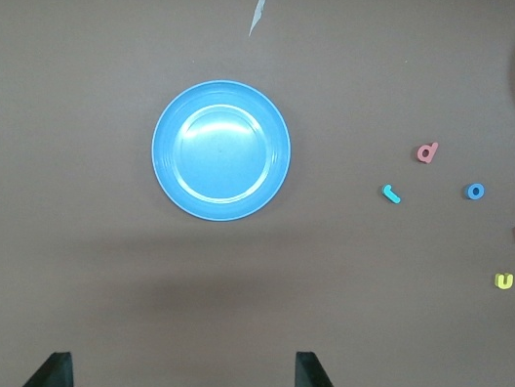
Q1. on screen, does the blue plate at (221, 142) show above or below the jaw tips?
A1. above

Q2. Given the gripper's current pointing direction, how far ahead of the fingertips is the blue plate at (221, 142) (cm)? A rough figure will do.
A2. 40 centimetres

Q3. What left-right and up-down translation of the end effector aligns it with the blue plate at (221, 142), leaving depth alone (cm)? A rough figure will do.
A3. 3 centimetres right and 14 centimetres up

